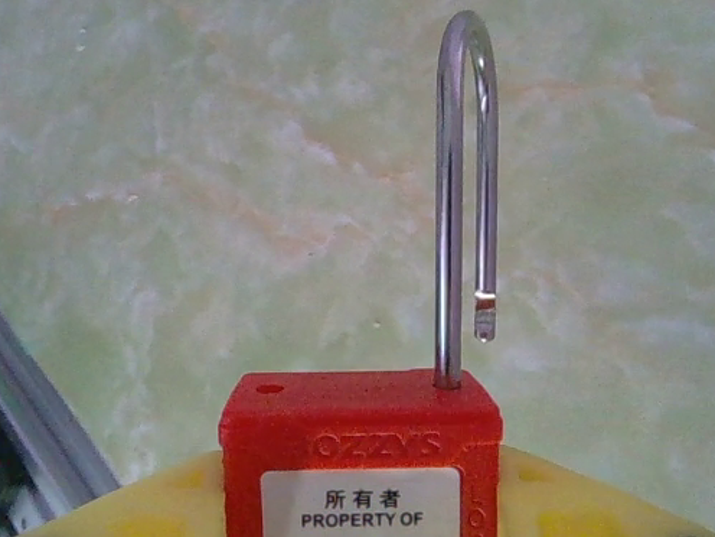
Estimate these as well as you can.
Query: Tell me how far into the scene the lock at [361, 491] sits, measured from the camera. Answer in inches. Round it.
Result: 3
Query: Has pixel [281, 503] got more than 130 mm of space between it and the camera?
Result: no
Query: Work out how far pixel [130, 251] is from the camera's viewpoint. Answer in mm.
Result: 300
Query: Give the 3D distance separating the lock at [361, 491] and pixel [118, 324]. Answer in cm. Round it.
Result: 26
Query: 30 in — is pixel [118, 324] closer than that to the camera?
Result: yes
